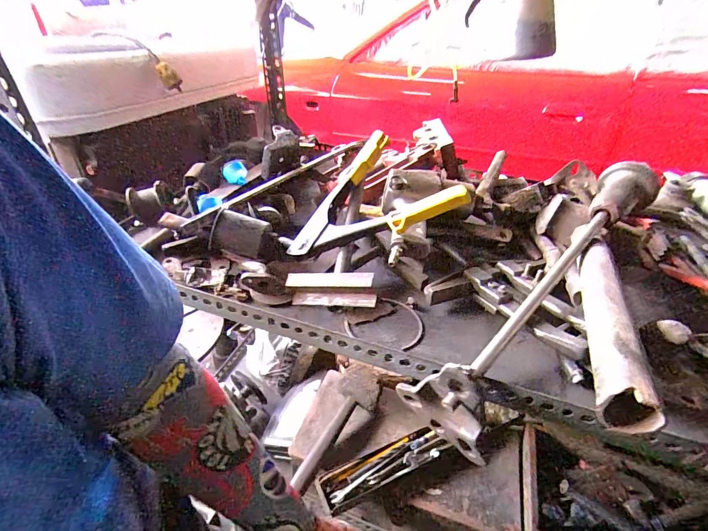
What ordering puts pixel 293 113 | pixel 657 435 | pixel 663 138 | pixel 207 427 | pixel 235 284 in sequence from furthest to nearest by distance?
pixel 293 113, pixel 663 138, pixel 235 284, pixel 657 435, pixel 207 427

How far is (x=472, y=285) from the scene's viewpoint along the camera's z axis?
500mm

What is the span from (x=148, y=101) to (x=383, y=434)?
91.5cm

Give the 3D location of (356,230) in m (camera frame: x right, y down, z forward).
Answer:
(0.004, -0.047, 0.494)

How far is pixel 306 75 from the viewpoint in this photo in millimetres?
2054

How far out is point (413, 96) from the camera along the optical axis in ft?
6.669

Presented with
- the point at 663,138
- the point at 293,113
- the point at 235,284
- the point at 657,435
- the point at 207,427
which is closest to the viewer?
the point at 207,427

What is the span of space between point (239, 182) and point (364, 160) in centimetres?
25.4

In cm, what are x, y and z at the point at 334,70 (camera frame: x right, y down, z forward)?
(-9.8, -100.2, 188.4)

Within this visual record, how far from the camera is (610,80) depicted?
1579 millimetres

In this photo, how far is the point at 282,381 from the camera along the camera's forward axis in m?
0.913

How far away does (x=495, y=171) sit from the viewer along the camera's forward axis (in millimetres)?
770

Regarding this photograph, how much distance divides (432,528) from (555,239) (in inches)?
20.63

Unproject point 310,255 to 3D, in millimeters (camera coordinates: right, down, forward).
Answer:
(-63, -15, 531)

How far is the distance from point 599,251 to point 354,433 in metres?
0.523

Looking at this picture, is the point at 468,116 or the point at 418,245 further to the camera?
the point at 468,116

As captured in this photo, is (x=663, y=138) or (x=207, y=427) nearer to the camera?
(x=207, y=427)

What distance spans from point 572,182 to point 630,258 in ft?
0.587

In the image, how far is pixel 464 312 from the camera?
49.4 cm

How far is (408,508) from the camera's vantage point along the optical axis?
60.2 centimetres

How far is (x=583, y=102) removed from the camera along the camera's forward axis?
1614mm

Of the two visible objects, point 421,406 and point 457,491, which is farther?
point 457,491

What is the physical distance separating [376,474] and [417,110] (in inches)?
78.29
